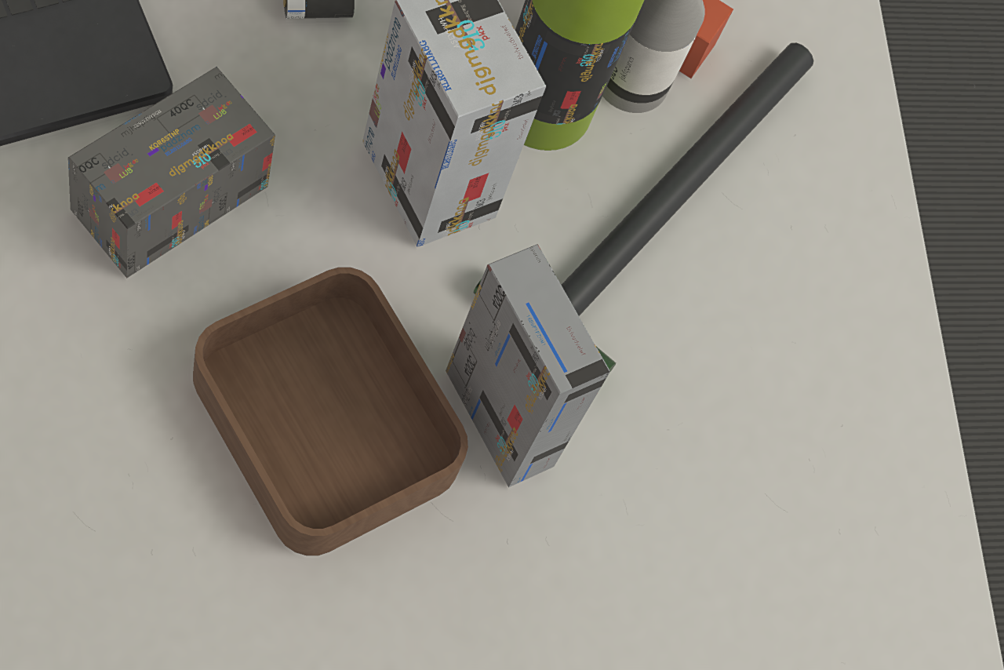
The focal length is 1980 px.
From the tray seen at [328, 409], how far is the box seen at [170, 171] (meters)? 0.19 m.
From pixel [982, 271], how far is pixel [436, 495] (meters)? 1.35 m.
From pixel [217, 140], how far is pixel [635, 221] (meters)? 0.31 m.
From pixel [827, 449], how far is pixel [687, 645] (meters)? 0.18 m.
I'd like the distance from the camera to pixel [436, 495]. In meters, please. 1.34 m.
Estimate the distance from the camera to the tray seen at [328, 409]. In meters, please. 1.35 m.
